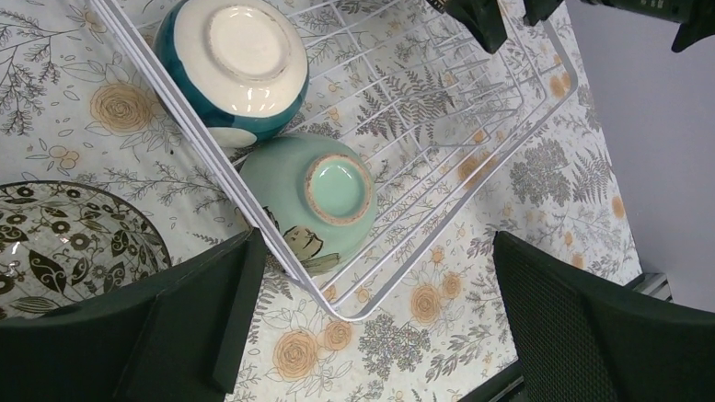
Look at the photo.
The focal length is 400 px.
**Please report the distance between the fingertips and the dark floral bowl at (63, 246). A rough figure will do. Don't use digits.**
twenty-one centimetres

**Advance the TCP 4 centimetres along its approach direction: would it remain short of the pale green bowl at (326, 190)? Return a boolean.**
true

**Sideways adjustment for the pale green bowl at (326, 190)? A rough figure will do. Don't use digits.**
four centimetres to the left

